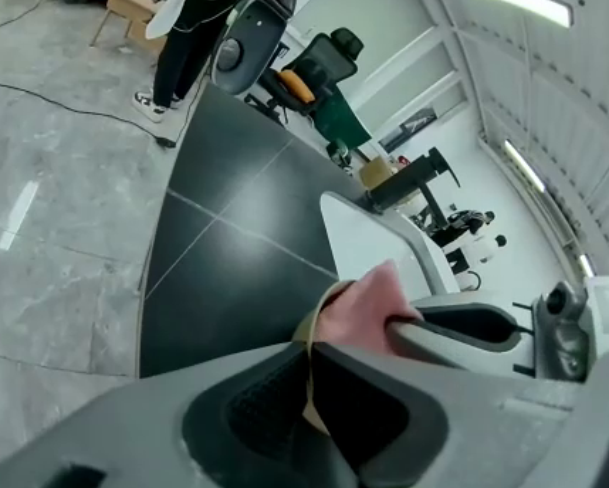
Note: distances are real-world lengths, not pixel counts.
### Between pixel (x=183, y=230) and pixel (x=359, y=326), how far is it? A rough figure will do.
14 cm

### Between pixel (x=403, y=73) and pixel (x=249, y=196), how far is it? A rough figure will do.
421 cm

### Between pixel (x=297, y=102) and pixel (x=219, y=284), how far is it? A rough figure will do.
179 cm

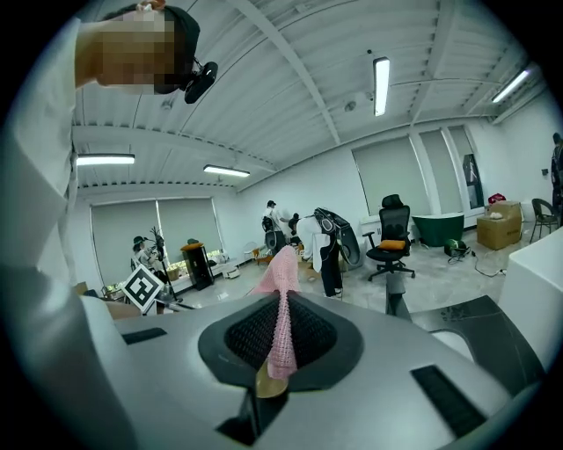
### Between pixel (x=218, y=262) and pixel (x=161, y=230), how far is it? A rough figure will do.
177 cm

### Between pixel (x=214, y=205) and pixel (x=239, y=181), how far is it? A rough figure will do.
113 cm

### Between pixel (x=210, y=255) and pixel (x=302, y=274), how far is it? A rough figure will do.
274 cm

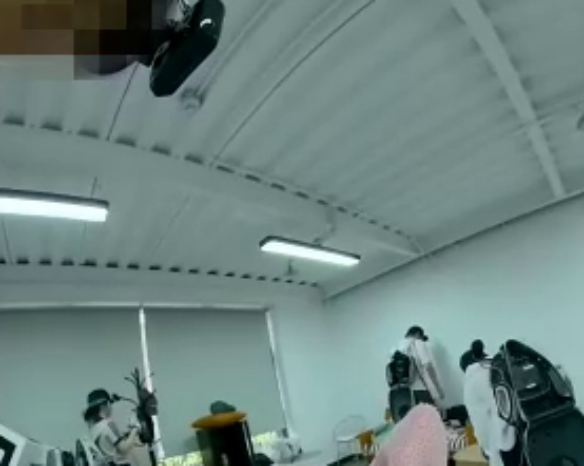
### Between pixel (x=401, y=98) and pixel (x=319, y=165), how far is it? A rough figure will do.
84 cm

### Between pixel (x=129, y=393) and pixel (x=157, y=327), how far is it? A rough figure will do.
78 cm

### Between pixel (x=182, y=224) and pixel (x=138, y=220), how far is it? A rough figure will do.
39 cm

